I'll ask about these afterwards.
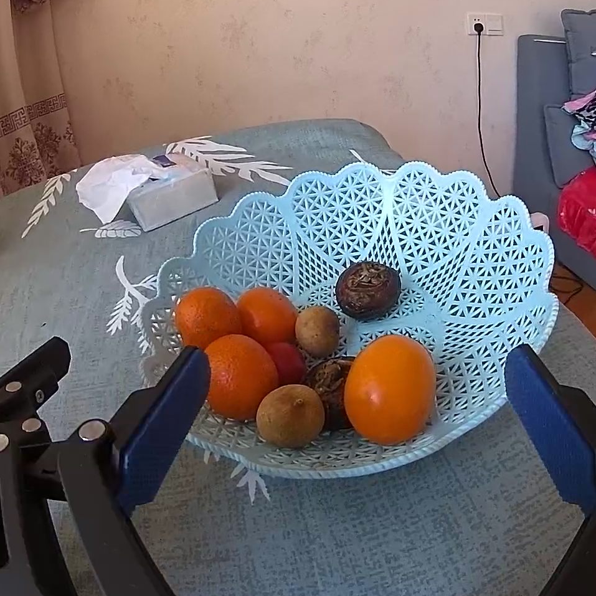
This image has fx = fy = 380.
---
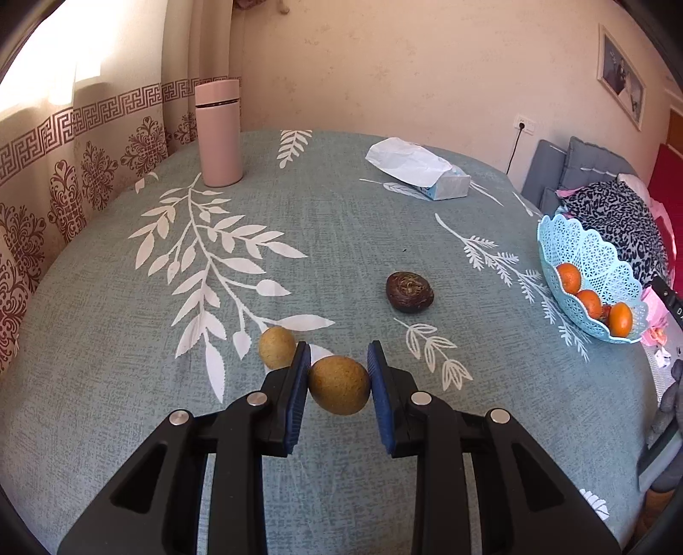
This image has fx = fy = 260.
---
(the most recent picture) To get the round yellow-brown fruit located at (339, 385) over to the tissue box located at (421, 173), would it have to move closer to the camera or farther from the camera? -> farther
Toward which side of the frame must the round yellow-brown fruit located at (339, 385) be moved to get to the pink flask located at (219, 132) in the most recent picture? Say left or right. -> left
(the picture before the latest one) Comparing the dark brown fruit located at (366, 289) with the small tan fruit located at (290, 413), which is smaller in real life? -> the small tan fruit
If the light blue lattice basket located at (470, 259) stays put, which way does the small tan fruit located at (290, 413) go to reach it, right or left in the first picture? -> right
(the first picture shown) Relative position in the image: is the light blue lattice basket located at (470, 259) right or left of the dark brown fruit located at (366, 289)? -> right
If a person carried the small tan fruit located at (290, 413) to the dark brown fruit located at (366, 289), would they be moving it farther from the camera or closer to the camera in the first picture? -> farther
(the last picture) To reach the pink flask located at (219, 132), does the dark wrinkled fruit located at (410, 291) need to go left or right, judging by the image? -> left
